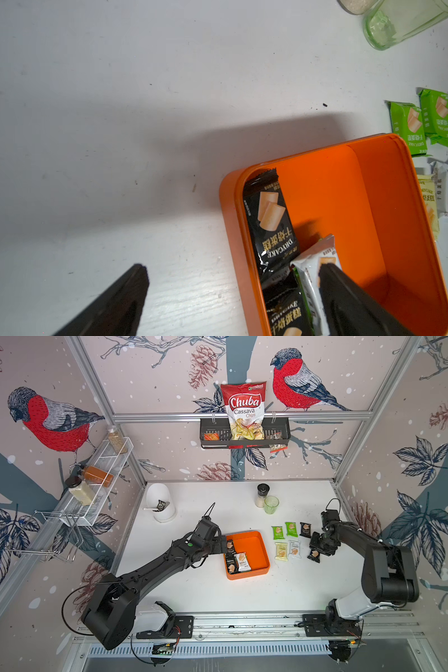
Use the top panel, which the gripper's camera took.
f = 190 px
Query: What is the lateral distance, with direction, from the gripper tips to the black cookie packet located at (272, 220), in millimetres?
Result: right by 32 millimetres
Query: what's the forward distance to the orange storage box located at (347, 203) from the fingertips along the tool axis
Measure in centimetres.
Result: 12.0 centimetres
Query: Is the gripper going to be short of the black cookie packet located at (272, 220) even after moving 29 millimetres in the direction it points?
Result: yes
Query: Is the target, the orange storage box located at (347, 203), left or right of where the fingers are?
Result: right
